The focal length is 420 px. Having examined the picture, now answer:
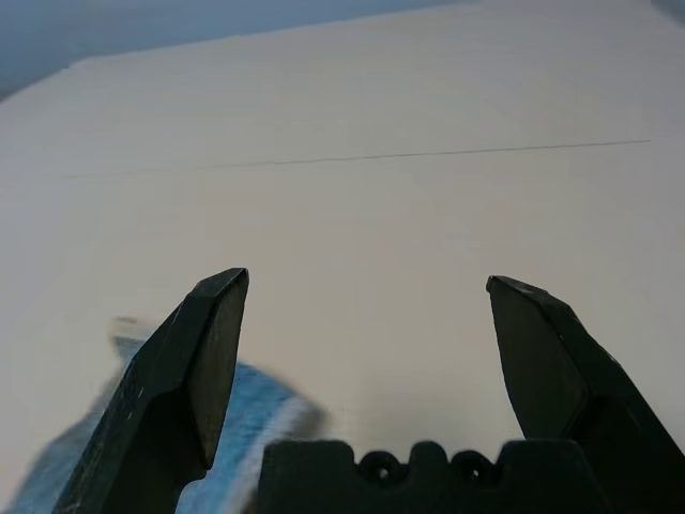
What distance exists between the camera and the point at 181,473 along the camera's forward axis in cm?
8.1

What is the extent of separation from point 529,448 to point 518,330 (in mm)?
46

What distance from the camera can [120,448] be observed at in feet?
0.210

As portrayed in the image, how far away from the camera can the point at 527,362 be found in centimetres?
10.1

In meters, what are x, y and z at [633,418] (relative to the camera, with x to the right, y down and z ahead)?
(0.051, 0.028, 0.072)

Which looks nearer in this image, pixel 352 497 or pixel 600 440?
pixel 352 497

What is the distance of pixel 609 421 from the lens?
0.076m

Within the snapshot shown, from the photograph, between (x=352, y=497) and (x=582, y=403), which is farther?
(x=582, y=403)

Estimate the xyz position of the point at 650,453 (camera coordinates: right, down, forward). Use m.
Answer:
(0.051, 0.032, 0.067)

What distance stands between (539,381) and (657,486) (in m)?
0.030

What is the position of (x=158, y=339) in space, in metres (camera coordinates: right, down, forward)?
(-0.036, 0.017, 0.086)

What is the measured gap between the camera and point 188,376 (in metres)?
0.078

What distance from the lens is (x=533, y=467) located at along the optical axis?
0.061 m

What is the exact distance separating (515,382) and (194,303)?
8.1 centimetres

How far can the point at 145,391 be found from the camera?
74 millimetres

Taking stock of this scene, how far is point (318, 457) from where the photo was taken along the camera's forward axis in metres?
0.062

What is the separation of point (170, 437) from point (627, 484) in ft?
0.265

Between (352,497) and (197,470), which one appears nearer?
(352,497)

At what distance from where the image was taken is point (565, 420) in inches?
3.28

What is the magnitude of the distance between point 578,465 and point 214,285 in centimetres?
8.2
